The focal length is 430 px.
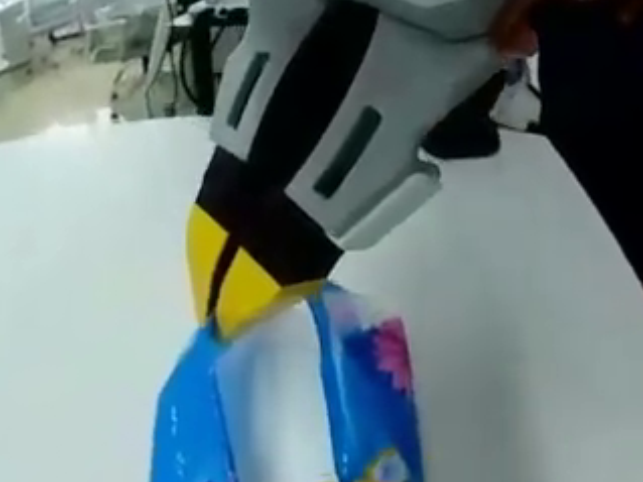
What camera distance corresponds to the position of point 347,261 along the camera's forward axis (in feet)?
0.953

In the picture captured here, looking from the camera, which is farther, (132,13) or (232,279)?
(132,13)

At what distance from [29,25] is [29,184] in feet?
13.581

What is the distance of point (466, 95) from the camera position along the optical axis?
0.089m

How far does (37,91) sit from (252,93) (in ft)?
11.888

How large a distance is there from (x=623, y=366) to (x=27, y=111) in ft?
11.062

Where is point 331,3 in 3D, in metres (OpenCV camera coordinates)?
(0.002, -0.067, 0.107)

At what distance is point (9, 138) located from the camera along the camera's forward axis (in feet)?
7.108

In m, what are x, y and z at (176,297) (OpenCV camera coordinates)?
(-0.095, 0.035, 0.264)

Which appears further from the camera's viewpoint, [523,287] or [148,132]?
[148,132]

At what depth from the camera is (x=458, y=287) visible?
276 millimetres

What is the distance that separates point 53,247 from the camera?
298 mm

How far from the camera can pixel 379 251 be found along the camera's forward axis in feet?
0.980

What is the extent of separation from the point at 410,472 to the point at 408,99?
0.113 metres

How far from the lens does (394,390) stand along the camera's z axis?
5.37 inches

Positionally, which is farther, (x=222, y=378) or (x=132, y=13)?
(x=132, y=13)

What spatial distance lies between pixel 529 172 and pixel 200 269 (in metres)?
0.363

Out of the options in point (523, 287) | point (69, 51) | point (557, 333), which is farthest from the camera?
point (69, 51)

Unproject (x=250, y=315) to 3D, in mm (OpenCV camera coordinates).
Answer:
(-22, 23, 132)

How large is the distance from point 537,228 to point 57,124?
9.011 ft

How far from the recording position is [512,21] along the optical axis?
0.276ft

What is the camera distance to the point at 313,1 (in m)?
0.109

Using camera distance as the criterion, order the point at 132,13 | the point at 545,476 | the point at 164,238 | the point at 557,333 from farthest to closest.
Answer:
the point at 132,13
the point at 164,238
the point at 557,333
the point at 545,476
